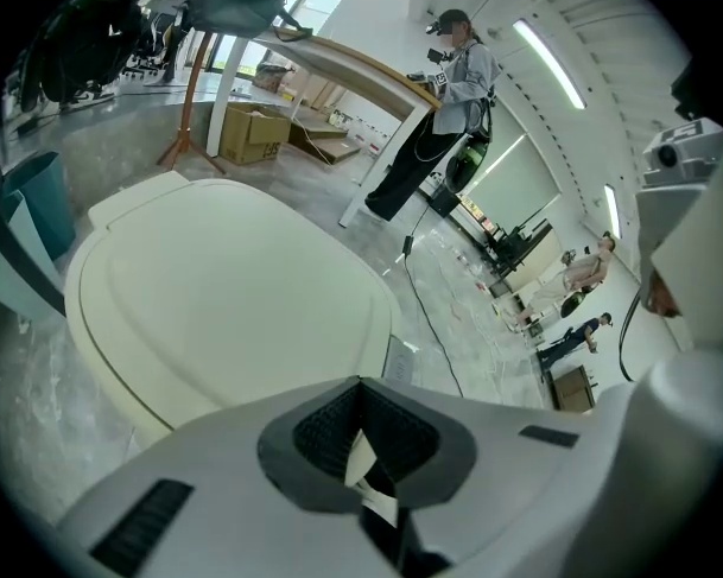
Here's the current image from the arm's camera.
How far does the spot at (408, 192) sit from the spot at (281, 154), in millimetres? approx 1030 mm
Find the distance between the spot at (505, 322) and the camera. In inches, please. Its depth is about 68.8 in.
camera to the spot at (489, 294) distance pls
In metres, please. The spot at (489, 294) sits about 1.945 m away.
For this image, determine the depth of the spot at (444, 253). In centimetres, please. It's about 176.1 cm away.
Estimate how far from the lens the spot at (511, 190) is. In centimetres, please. It's about 265.7 cm away.
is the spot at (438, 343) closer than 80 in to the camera yes
